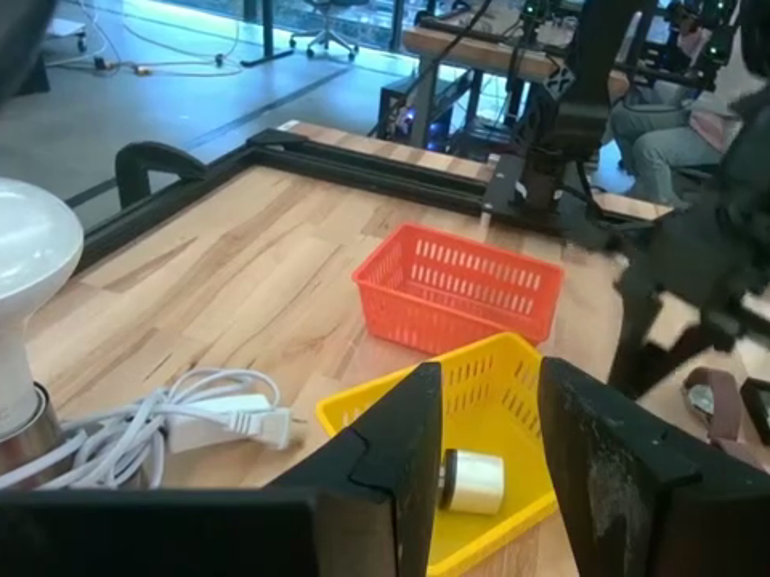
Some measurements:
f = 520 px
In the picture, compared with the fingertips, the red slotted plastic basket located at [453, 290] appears higher.
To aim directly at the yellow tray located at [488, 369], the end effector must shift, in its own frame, down.
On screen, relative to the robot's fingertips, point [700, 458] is lower.
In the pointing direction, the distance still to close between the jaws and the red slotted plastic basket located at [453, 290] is 14.3 inches.
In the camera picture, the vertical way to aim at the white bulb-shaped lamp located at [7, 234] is up.
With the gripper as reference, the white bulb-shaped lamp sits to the left.
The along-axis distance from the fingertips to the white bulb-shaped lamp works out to 3.3 inches.
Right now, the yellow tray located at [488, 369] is 10.2 inches from the gripper tips.
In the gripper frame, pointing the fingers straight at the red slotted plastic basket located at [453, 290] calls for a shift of 0.3 inches to the left and 4.3 inches down.
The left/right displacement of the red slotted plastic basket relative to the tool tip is 0.3 inches to the left.
